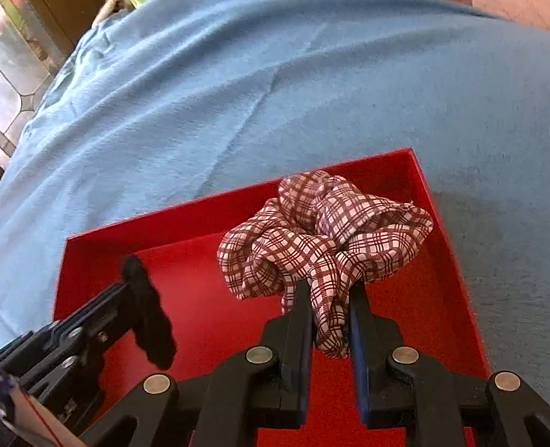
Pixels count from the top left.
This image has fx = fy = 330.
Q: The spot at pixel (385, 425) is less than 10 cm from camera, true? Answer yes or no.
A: Yes.
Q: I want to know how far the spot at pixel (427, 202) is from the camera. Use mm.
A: 143 mm.
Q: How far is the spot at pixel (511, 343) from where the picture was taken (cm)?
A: 12.5 cm.
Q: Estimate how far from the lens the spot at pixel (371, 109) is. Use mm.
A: 226 mm.
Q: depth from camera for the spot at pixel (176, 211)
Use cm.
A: 19.1 cm.
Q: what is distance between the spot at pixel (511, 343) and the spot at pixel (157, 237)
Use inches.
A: 8.5 in.
